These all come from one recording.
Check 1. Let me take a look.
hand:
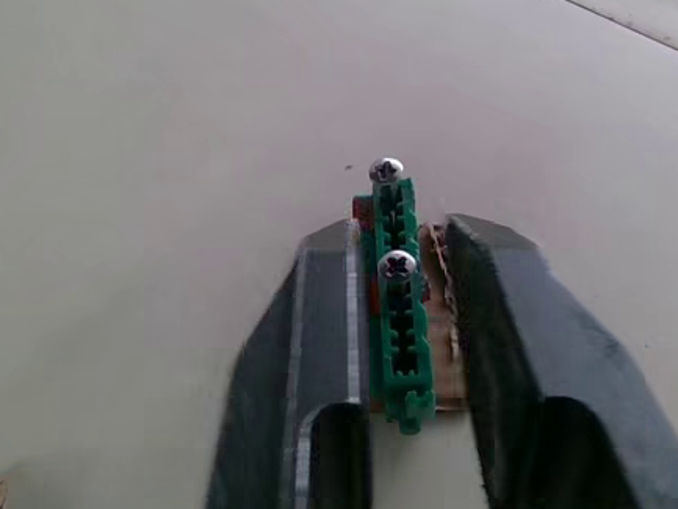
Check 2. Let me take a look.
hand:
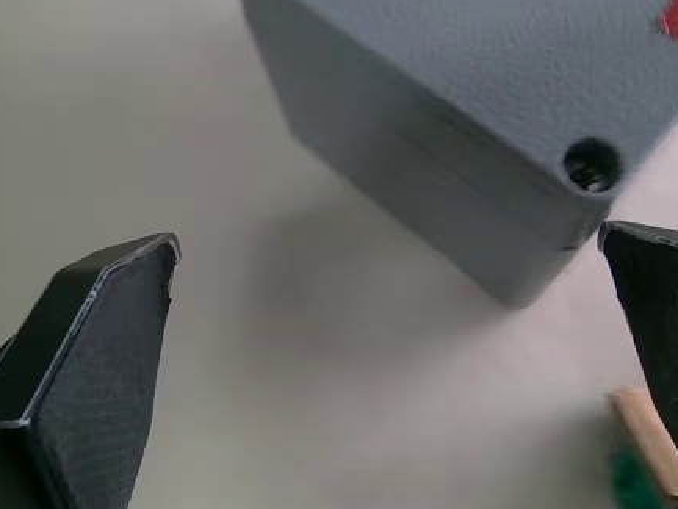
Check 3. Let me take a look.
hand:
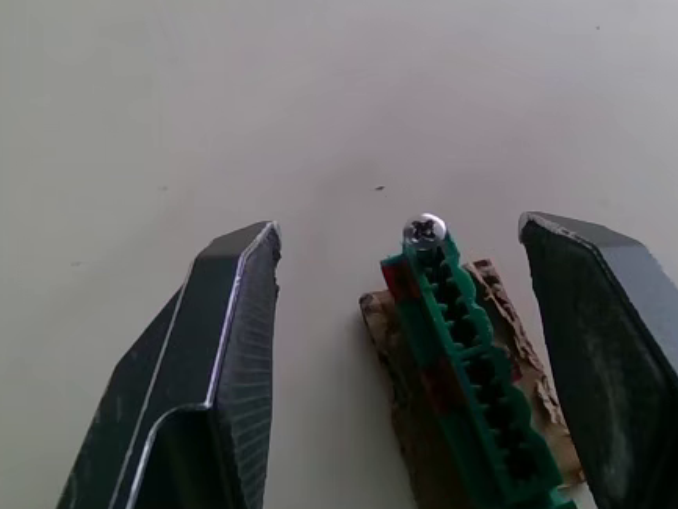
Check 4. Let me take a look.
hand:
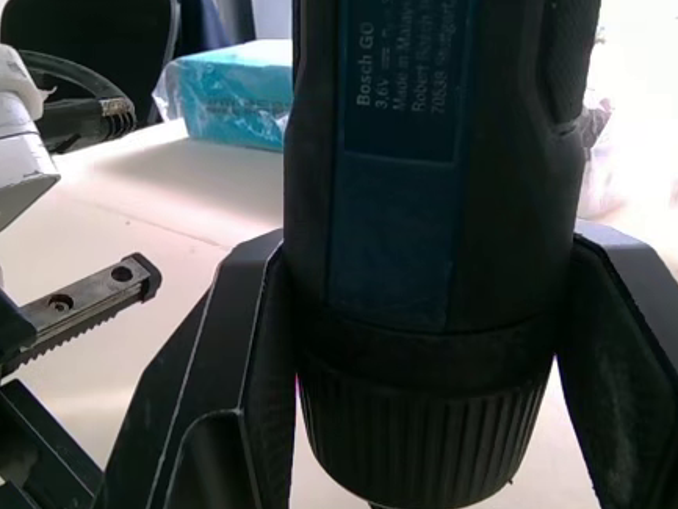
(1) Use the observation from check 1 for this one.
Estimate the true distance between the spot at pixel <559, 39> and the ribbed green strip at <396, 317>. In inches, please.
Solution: 4.9 inches.
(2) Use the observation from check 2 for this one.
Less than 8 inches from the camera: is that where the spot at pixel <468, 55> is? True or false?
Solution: True.
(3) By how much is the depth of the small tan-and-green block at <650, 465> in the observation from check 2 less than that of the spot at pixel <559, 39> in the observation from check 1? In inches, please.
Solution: 3.4 inches.
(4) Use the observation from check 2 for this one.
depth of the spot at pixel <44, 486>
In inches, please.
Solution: 2.4 inches.
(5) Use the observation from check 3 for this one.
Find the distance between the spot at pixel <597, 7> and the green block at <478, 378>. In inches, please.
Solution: 4.8 inches.
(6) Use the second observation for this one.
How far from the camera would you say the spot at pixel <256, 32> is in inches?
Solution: 4.5 inches.
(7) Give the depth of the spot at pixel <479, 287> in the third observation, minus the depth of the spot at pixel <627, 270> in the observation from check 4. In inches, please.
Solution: 2.0 inches.
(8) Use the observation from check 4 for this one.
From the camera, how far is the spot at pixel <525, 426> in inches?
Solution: 3.4 inches.
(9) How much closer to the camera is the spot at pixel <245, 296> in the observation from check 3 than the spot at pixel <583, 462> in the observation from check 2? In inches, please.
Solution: 1.8 inches.
